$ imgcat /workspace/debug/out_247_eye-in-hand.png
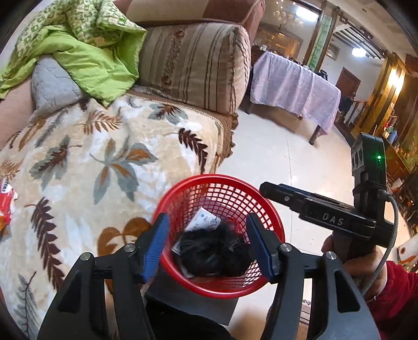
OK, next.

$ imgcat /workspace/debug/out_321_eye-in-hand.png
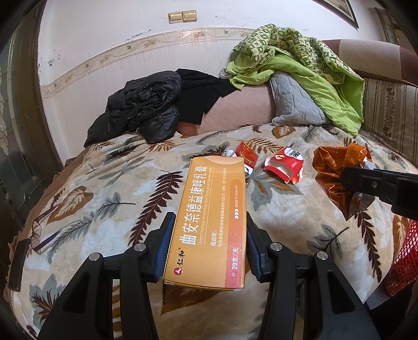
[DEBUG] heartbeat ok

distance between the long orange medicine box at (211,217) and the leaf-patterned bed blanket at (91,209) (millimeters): 326
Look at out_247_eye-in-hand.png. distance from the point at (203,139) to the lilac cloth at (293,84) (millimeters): 1515
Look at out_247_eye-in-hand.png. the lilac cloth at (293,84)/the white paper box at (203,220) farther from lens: lilac cloth
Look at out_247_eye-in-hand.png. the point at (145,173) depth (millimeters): 272
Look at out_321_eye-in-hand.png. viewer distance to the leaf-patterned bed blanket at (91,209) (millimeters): 285
